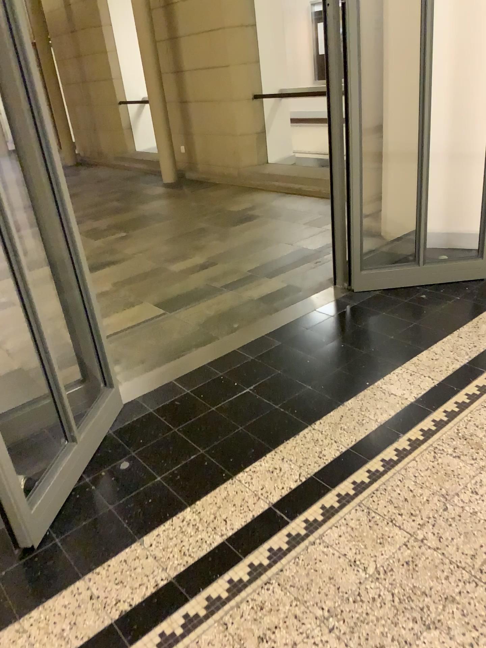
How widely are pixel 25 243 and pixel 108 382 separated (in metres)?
0.86

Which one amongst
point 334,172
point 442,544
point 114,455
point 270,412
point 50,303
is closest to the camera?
point 442,544

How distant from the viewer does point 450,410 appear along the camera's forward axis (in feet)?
7.15

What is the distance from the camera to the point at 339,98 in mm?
2930

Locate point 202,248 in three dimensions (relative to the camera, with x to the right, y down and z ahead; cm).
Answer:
(-33, -57, 450)

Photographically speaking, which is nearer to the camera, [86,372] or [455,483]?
[455,483]

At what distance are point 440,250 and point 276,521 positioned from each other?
247 cm

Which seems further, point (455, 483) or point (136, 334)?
point (136, 334)

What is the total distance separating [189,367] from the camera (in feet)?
8.97

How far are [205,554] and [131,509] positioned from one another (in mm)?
352

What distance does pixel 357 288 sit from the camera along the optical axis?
330cm

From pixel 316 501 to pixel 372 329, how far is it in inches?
49.1

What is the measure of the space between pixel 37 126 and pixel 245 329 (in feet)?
5.09

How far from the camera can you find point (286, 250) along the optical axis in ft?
13.8

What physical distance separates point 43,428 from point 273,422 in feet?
3.02

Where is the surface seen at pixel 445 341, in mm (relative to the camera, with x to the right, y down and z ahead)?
(1001, 122, 2652)

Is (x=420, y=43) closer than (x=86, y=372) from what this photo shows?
No

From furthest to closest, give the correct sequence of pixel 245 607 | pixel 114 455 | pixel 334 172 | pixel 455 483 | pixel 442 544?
pixel 334 172
pixel 114 455
pixel 455 483
pixel 442 544
pixel 245 607

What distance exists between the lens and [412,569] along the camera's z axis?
1.55 metres

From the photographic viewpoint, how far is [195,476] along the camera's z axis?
2023 millimetres

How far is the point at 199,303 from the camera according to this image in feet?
11.3

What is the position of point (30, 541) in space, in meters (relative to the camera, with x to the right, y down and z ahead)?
(-0.70, 0.74, 1.78)

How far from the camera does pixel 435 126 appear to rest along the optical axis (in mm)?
3533
